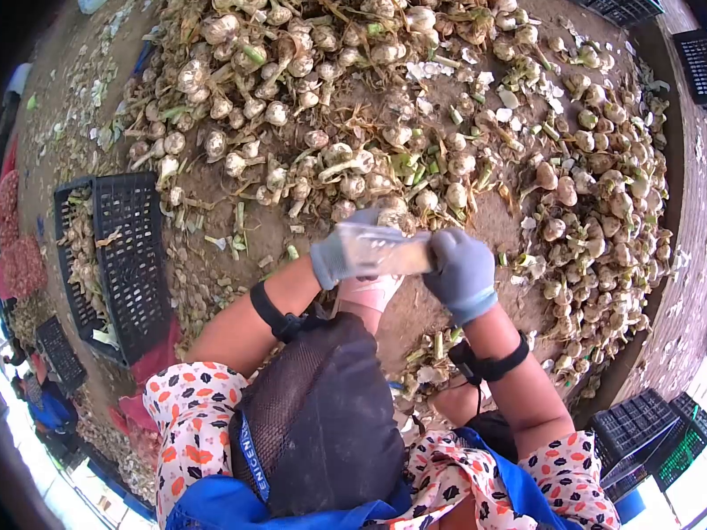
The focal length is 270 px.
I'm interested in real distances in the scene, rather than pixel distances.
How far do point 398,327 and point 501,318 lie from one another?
11.92 inches

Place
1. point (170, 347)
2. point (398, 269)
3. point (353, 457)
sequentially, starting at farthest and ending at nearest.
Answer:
point (170, 347) > point (398, 269) > point (353, 457)

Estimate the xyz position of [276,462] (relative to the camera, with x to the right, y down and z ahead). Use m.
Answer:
(-0.046, 0.109, 0.118)

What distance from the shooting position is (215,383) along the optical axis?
22.4 cm

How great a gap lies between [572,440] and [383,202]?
1.507 ft

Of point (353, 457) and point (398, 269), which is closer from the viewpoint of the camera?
point (353, 457)

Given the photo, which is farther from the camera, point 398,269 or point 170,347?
point 170,347

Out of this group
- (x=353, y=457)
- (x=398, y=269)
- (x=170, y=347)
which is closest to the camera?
(x=353, y=457)

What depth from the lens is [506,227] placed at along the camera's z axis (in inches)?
19.57

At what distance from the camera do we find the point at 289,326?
309 millimetres

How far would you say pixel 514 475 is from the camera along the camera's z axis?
0.167 metres

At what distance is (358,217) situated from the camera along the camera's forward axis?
1.039ft

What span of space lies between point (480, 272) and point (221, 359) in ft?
1.052

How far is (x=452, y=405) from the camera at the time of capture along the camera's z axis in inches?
22.42

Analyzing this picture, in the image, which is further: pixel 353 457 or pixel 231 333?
pixel 231 333

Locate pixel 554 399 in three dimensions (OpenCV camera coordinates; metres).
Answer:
(0.261, 0.181, 0.253)

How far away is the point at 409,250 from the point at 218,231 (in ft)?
1.521

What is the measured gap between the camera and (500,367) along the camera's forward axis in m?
0.293

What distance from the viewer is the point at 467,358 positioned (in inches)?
13.75

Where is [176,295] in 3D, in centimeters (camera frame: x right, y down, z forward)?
(-49.0, 8.1, 62.9)

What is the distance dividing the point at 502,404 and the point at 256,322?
1.098 feet

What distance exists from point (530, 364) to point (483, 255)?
162 mm

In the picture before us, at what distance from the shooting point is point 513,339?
0.296 meters
